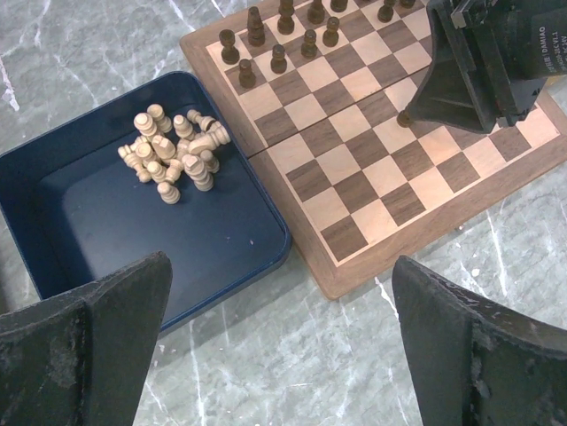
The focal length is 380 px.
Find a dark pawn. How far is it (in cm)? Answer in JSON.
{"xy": [229, 53], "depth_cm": 35.7}
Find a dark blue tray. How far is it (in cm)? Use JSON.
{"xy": [89, 217], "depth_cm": 34.8}
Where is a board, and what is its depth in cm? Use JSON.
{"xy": [376, 185], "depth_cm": 34.0}
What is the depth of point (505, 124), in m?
0.257
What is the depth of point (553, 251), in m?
0.358
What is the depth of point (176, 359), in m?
0.323
